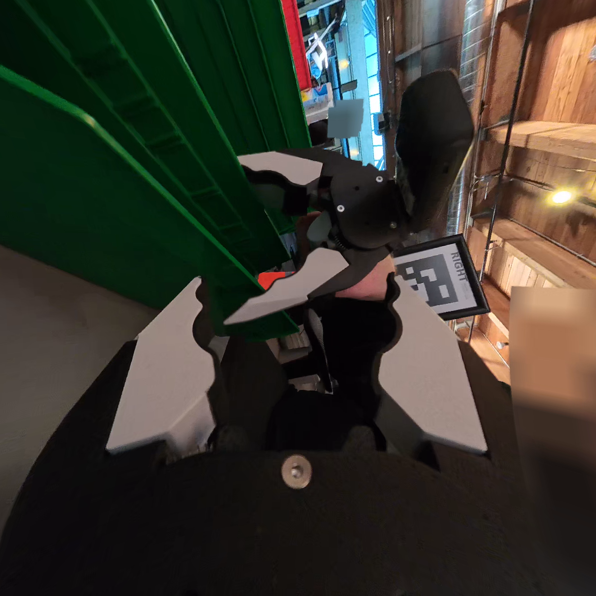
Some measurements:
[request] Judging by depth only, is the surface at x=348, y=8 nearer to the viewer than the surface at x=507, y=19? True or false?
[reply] false
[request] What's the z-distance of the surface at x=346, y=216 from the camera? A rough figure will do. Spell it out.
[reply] nineteen centimetres
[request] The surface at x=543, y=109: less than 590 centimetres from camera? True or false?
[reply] true
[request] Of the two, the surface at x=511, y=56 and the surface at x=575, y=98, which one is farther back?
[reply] the surface at x=511, y=56
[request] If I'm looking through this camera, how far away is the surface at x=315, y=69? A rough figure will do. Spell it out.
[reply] three hundred seven centimetres
